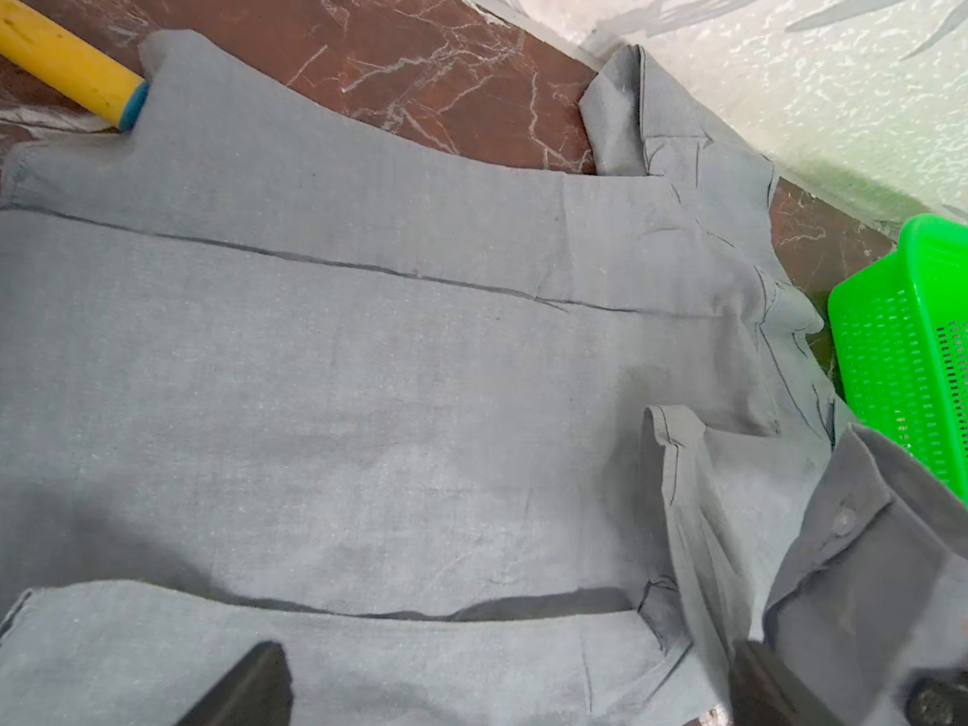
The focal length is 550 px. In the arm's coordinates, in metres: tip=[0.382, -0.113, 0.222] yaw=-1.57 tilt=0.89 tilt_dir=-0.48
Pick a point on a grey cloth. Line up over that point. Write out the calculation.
Grey cloth: at (894, 578)
Going straight down, the gripper lands at: (287, 591)
Gap right in the image: about 0.172 m
Gap up in the image: about 0.009 m
Image right, in the arm's axes = (cos(yaw), sin(yaw)) = (cos(-1.57), sin(-1.57)) = (0.001, -1.000)
Image up, in the arm's axes = (-sin(yaw), cos(yaw)) = (1.000, 0.001)
Move = gap right * image right + gap up * image up = 0.172 * (0.001, -1.000) + 0.009 * (1.000, 0.001) = (0.009, -0.172) m
New position = tip + move = (0.382, -0.113) + (0.009, -0.172) = (0.391, -0.285) m
Length of the move = sqrt(0.009^2 + (-0.172)^2) = 0.172 m
Lined up before moving (within 0.02 m)? 0.172 >= 0.02, so no
